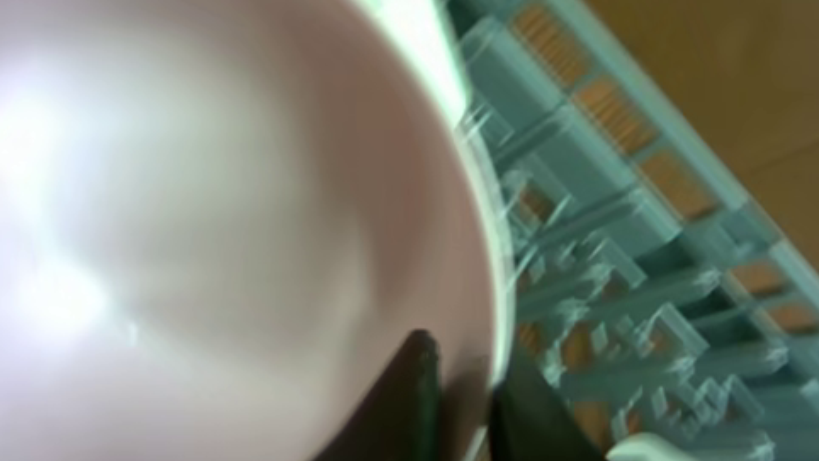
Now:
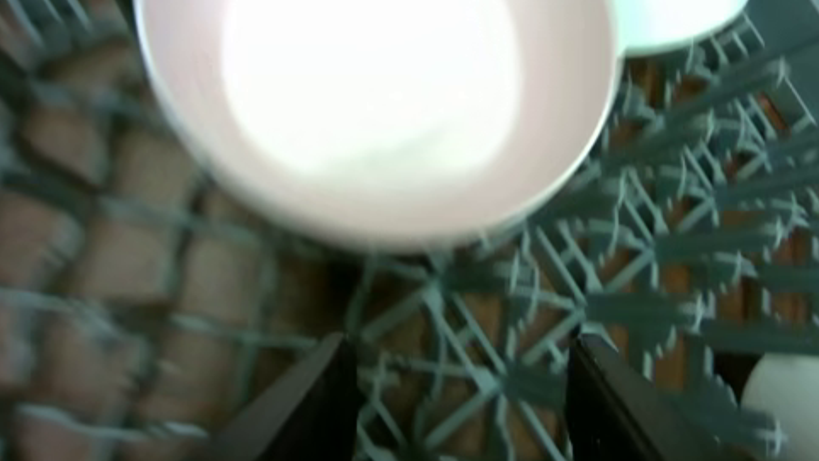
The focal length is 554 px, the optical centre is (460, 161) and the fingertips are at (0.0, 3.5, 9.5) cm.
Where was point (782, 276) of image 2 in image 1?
[582, 385]
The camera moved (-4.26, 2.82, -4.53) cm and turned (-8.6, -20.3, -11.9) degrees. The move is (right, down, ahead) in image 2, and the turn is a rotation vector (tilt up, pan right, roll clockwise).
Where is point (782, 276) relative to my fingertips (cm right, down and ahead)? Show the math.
Same point in image 1: (582, 385)
Lens distortion: small
Without the rotation = (582, 385) rotated by (8.6, 20.3, 11.9) degrees = (752, 359)
Disparity in y = 359 − 276 = 83 px
Pixels from centre = 359 − 161 = 198 px
Depth = (focal length × move down − pixels from centre × move ahead) / disparity = (554 × 2.82 − 198 × (-4.53)) / 83 = (1562.28 − (-896.94)) / 83 = 2459.22 / 83 = 29.6 cm
Right of the camera ≈ 17.4 cm
Down from the camera ≈ 6.2 cm
From the fingertips = (right, down, depth) − fingertips = (17.4, 6.2, 29.6) − (0.0, 3.5, 9.5) = (17.4, 2.7, 20.1) cm
Between the fingers? no
